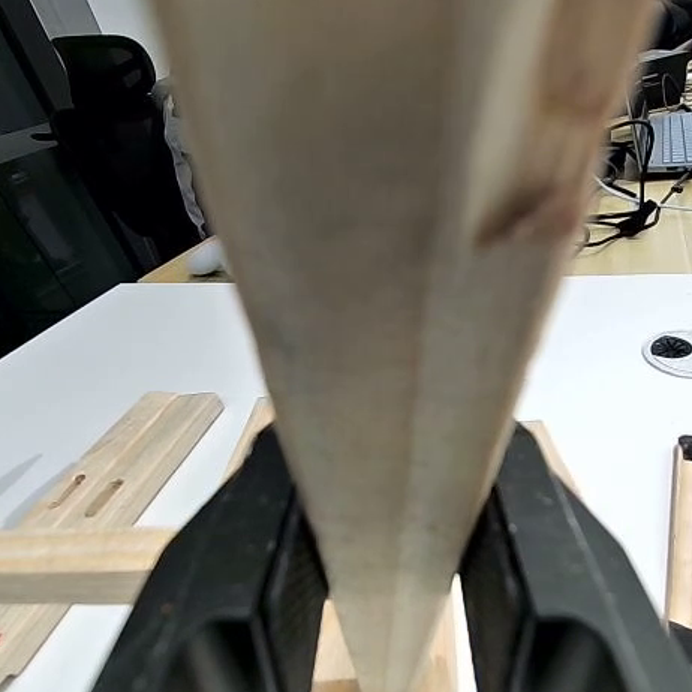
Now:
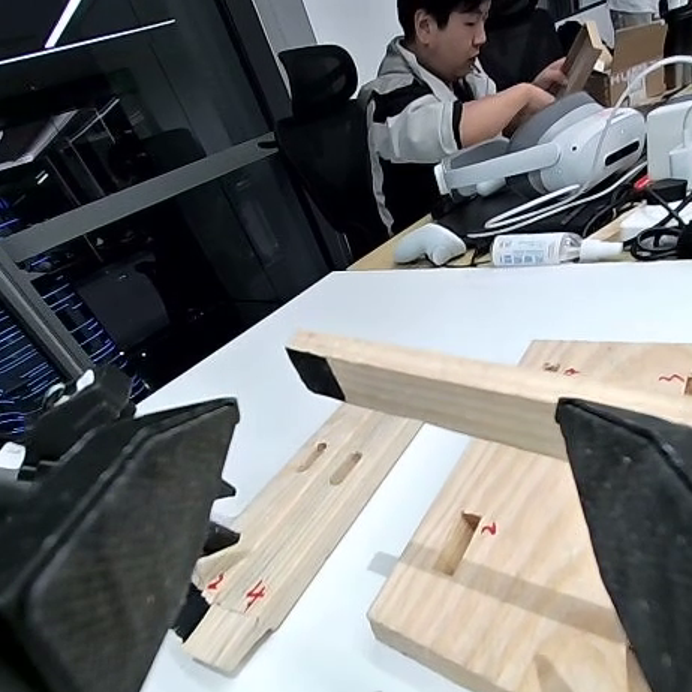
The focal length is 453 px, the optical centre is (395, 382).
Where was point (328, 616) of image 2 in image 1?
[76, 649]
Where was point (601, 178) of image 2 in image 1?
hidden
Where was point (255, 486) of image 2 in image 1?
[4, 530]
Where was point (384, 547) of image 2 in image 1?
hidden
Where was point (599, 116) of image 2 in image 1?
hidden
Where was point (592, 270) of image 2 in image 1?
hidden
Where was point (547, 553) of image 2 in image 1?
hidden
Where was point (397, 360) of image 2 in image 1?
moved
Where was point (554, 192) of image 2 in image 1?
hidden
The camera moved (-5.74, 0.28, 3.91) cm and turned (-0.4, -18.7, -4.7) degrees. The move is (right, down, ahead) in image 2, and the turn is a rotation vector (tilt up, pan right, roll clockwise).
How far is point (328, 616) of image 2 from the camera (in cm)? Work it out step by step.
In image 1: (76, 649)
Lens distortion: small
Without the rotation = (76, 649) rotated by (0.4, 18.7, 4.7) degrees = (245, 587)
Parallax in x = 245 − 328 = -83 px
Pixels from centre = 245 − 395 = -150 px
Depth = (focal length × move right − pixels from centre × move ahead) ÷ parallax = (453 × (-5.74) − (-150) × 3.91) ÷ (-83) = (-2600.22 − (-586.5)) ÷ (-83) = -2013.72 ÷ (-83) = 24.3 cm
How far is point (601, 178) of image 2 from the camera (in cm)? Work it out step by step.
In image 1: hidden, so can't triangulate
Depth ≈ 57.0 cm
